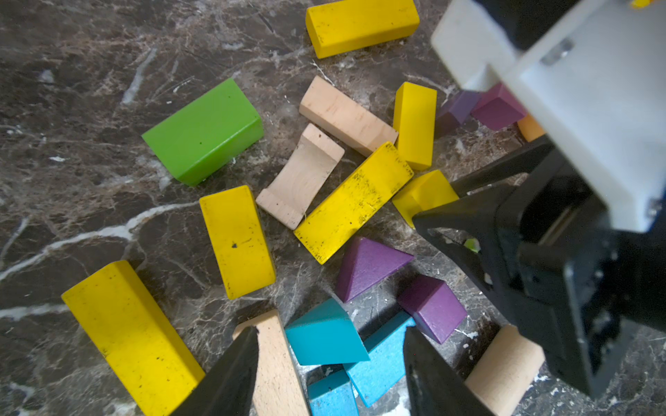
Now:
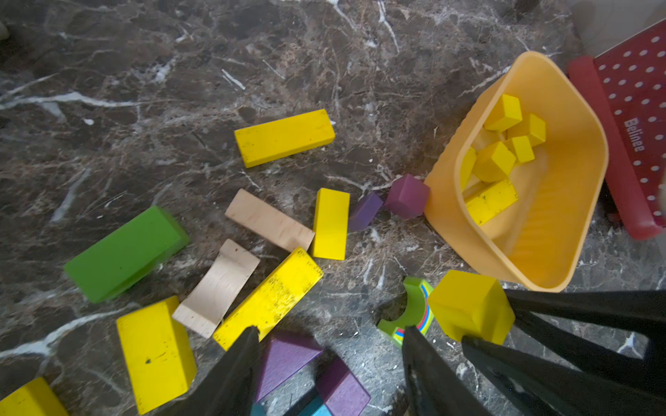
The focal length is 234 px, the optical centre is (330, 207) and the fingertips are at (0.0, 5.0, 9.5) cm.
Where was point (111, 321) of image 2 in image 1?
[189, 212]
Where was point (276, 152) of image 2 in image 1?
[355, 36]
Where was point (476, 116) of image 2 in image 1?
out of view
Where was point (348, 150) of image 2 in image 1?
[429, 46]
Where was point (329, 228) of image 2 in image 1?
[414, 128]
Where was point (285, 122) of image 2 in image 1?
[364, 2]
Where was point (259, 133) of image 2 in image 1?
[335, 12]
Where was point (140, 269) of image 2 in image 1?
[219, 150]
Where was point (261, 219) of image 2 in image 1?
[340, 112]
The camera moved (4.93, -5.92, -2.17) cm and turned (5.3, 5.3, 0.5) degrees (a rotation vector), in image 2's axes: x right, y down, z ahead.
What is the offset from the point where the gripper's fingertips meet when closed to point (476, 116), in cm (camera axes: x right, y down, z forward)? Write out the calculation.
In image 1: out of view, so can't triangulate
Estimated depth ≈ 24.5 cm
Right of the camera ≈ 15.4 cm
Down from the camera ≈ -8.9 cm
Offset = (right, down, depth) - fingertips = (15.4, -8.9, 24.5) - (0.0, 5.0, 9.5) = (15.4, -13.9, 15.0) cm
Is that point where the fingertips would close? no
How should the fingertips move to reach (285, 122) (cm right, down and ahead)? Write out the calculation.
In image 1: (364, 2)
Lens distortion: small
Without the rotation = (364, 2) rotated by (-5.3, -5.3, -0.5) degrees = (339, 39)
Disparity in y = 39 - 122 = -83 px
Pixels from centre = 39 - 207 = -168 px
Depth = (focal length × move down - pixels from centre × move ahead) / disparity = (234 × (-5.92) - (-168) × (-2.17)) / (-83) = (-1385.28 - 364.56) / (-83) = -1749.84 / (-83) = 21.1 cm
Right of the camera ≈ -4.0 cm
Down from the camera ≈ -7.2 cm
Offset = (right, down, depth) - fingertips = (-4.0, -7.2, 21.1) - (0.0, 5.0, 9.5) = (-4.0, -12.2, 11.6) cm
Is that point where the fingertips would close? no
